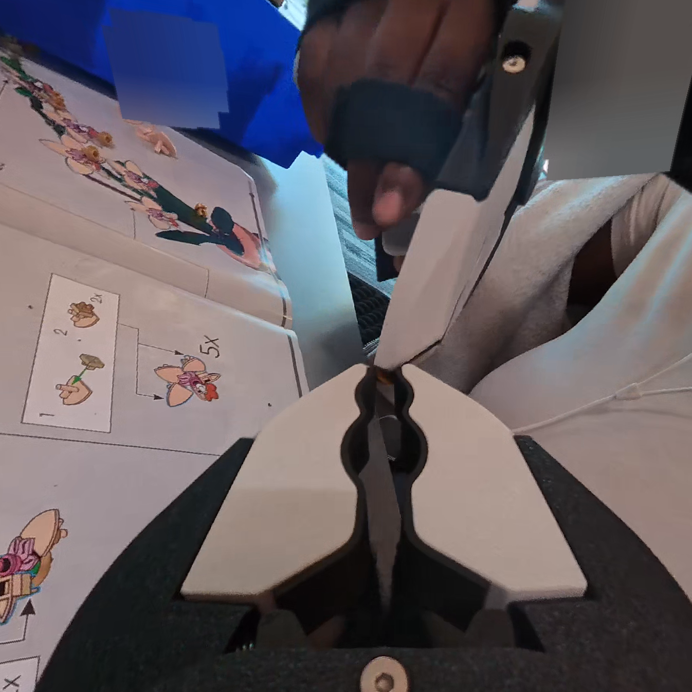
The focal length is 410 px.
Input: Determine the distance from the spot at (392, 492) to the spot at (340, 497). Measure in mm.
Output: about 159 millimeters
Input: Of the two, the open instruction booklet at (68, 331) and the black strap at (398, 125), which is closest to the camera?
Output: the black strap
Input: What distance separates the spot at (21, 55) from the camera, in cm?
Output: about 29.5 centimeters
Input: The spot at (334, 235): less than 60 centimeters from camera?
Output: yep
